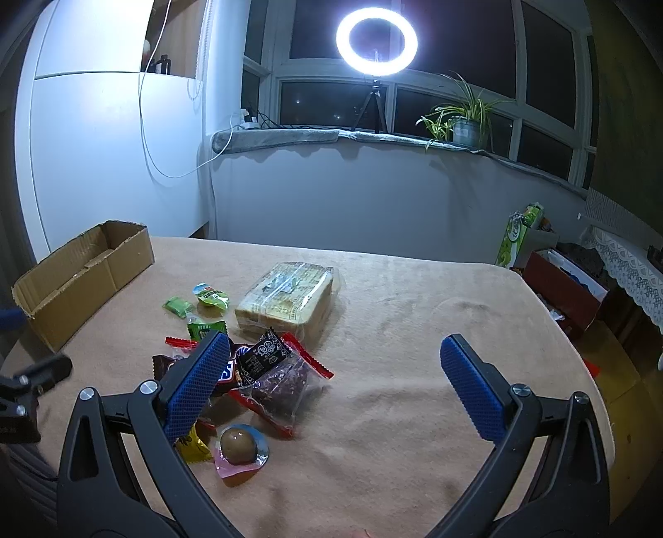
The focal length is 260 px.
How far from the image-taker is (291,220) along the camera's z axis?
33.20 inches

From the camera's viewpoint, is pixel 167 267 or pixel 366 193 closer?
pixel 167 267

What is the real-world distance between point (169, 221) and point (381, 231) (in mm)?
677

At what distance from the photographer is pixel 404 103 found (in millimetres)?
1261

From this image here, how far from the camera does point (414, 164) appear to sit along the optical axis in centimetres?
73.3

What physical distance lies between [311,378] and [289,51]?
1656 mm

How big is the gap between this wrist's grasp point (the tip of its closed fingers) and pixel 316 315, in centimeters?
13.4

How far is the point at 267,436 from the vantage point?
0.515ft

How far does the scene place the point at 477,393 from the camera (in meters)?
0.068

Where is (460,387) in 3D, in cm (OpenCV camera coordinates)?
(4.9, 4.9, 8.1)

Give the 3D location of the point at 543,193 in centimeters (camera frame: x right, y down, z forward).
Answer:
(81.5, -26.3, 71.5)

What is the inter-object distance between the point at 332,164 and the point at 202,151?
449 millimetres

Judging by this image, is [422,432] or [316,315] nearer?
[422,432]

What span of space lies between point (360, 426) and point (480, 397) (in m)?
0.138

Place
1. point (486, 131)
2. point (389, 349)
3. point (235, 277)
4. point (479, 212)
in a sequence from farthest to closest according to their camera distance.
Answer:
point (479, 212) → point (486, 131) → point (235, 277) → point (389, 349)

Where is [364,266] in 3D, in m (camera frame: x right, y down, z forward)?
(0.048, 0.008, 0.392)

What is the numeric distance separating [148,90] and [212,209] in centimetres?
50.0

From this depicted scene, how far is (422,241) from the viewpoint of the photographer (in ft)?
2.786

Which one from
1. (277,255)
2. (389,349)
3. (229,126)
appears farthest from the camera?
(229,126)

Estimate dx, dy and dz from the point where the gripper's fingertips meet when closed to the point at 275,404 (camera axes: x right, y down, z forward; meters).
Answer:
(-0.043, 0.066, 0.031)

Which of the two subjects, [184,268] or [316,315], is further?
[184,268]

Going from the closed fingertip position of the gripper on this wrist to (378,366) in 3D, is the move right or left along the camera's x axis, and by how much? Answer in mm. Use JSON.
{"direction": "right", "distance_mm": 43}

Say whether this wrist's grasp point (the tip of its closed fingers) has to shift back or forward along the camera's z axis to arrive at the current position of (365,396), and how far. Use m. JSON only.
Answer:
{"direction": "forward", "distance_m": 0.068}

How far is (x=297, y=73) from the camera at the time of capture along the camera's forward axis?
120.0 centimetres

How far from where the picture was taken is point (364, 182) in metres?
0.772

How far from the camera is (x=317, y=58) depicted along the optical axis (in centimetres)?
115.3

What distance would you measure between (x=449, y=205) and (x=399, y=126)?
0.828m
